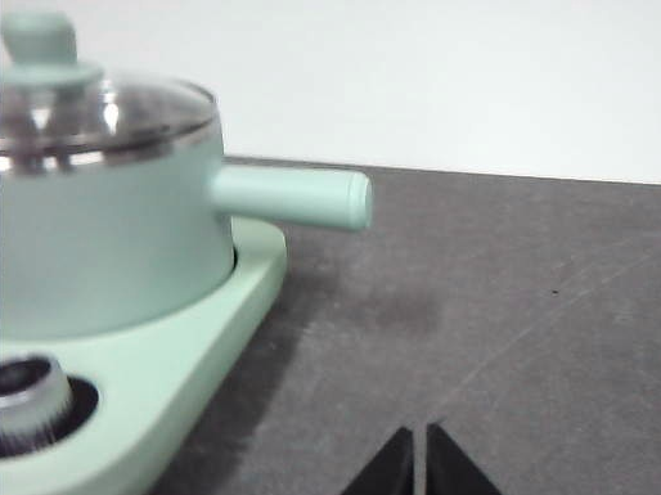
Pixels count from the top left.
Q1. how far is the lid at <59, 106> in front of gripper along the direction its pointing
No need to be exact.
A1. 19 cm.

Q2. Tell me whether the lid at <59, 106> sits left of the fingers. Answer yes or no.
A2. Yes.

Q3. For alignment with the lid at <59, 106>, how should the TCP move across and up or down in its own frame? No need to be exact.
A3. Left 17 cm; up 6 cm.

